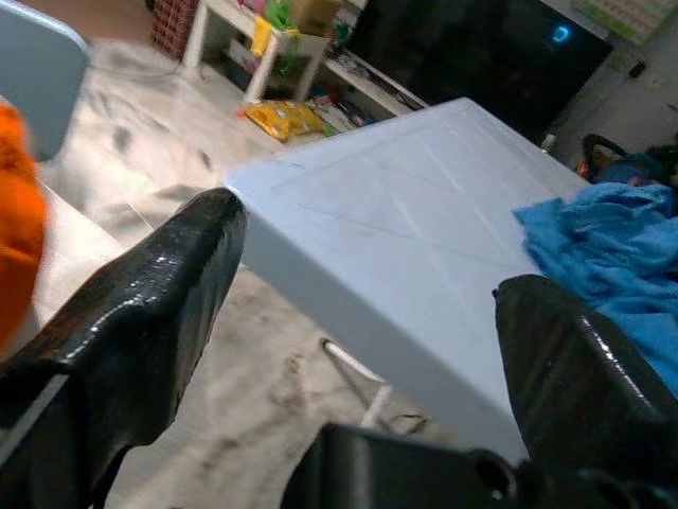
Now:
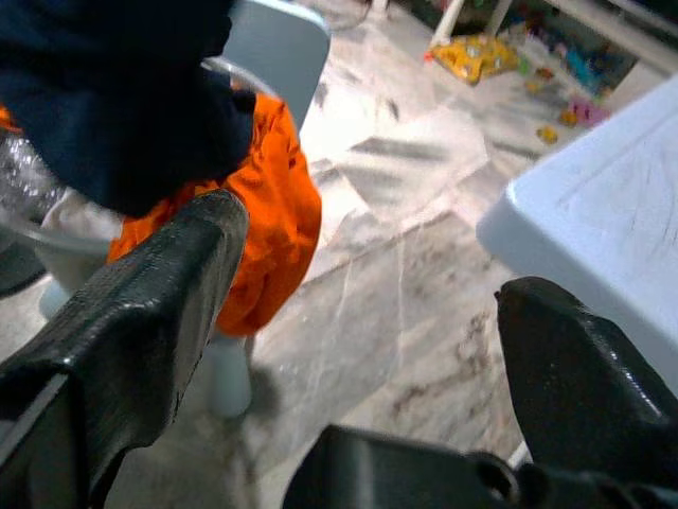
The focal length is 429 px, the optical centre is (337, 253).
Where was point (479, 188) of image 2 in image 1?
hidden
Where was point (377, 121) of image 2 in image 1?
[186, 169]
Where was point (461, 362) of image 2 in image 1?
[275, 405]
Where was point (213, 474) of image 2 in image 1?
out of view
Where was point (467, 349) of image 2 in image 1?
[281, 391]
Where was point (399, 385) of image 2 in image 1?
[210, 440]
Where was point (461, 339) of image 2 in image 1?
[275, 382]
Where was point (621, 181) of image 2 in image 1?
[340, 179]
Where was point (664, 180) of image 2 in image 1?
[379, 182]
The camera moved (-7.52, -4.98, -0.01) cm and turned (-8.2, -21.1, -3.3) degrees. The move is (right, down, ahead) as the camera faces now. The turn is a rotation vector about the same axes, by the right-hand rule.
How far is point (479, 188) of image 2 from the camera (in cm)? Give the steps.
In image 1: hidden, so can't triangulate
Depth ≈ 134.4 cm
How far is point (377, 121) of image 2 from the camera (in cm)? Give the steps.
In image 1: (186, 169)
Lens distortion: small
With the camera's turn undone = (186, 169) rotated by (8.2, 21.1, 3.3) degrees = (354, 105)
Shift in x = 354 - 377 = -23 px
Pixels from centre = 354 - 337 = 17 px
Depth = (focal length × move right - pixels from centre × move ahead) / shift = (429 × (-7.52) - 17 × (-0.01)) / (-23) = (-3226.08 - (-0.17)) / (-23) = -3225.91 / (-23) = 140.3 cm
